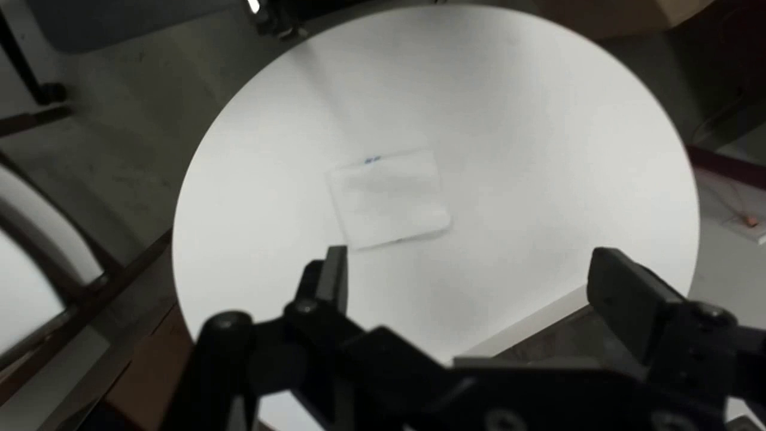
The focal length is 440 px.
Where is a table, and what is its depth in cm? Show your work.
Pixel: (574, 150)
Edges: (192, 157), (698, 207)
Span in pixels = sqrt((698 - 192)^2 + (207 - 157)^2) = 508 px
Actual span ≈ 83.5 cm
Distance = focal length * actual span / span in pixels = 440 * 83.5 / 508 = 72.3 cm
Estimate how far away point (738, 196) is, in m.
1.203
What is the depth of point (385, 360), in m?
0.089
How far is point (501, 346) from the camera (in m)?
0.765
